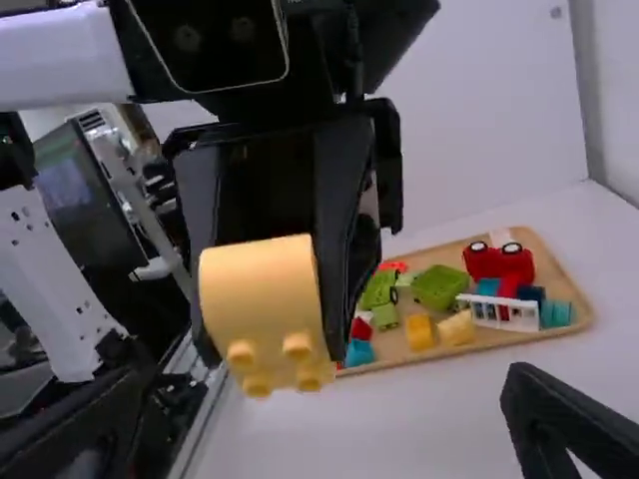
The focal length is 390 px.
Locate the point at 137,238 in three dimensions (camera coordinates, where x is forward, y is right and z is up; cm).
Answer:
(99.9, -47.0, 1.6)

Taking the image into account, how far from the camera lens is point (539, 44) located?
0.655 m

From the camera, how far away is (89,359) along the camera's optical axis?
15.24 inches

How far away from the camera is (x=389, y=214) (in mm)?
186

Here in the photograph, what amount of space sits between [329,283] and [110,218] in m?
1.002

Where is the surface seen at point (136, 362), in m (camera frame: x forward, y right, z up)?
(0.441, -0.209, -0.134)

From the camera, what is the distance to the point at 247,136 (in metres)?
0.149

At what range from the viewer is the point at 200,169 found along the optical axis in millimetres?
142

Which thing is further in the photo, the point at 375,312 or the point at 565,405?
the point at 375,312

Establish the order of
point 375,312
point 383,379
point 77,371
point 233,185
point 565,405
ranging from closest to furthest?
point 565,405 < point 233,185 < point 77,371 < point 383,379 < point 375,312

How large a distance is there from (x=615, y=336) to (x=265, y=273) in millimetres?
485

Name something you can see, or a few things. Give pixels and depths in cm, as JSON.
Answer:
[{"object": "block", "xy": [267, 304], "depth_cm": 10.5}]

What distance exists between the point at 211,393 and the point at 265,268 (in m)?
0.526

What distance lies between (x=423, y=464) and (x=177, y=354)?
0.491 meters

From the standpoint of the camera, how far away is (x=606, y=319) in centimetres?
45.7

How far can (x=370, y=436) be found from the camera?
0.441 m

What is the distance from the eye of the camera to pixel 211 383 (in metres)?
0.582

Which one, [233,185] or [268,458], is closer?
[233,185]
